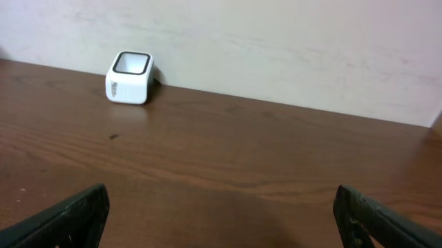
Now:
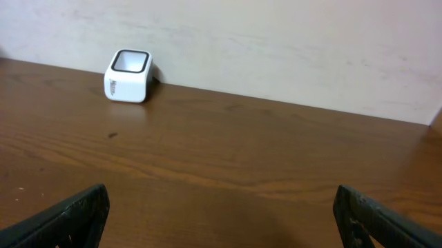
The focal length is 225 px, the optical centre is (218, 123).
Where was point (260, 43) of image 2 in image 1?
[260, 45]
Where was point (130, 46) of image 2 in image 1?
[131, 48]
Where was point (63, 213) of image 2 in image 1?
on the gripper
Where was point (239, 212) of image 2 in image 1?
[239, 214]
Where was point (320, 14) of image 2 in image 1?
[321, 17]
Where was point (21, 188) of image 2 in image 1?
[22, 189]
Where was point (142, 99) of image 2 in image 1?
[143, 101]
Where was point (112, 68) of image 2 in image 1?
[114, 70]
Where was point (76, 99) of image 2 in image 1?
[77, 101]
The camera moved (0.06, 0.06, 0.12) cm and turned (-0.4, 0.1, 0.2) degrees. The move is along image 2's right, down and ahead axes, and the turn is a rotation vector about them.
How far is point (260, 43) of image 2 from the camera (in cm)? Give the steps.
In image 1: (260, 45)
Lens distortion: small
Without the rotation = (260, 45) rotated by (0.4, -0.1, -0.2) degrees = (259, 43)
Disparity in x = 259 - 260 = -1 px, too small to triangulate
Depth by eye ≈ 52.5 cm
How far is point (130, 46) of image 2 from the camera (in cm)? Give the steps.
In image 1: (131, 48)
Lens distortion: small
Without the rotation = (131, 48) rotated by (0.4, -0.1, -0.2) degrees = (130, 47)
Disparity in y = 47 - 46 = 1 px, too small to triangulate
Depth by eye ≈ 56.8 cm
